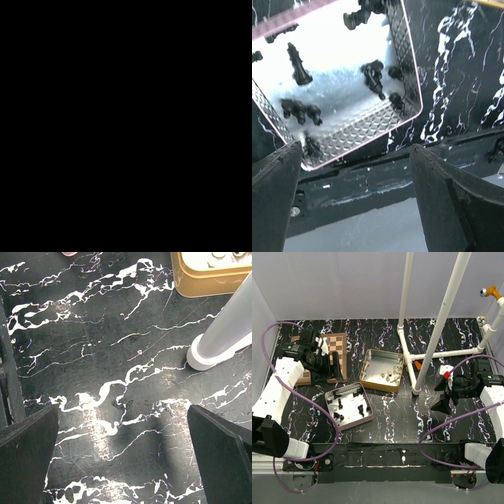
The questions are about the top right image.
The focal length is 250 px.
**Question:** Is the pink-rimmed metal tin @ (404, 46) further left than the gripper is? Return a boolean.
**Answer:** False

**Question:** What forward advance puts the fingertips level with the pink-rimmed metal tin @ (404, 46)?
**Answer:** About 166 mm.

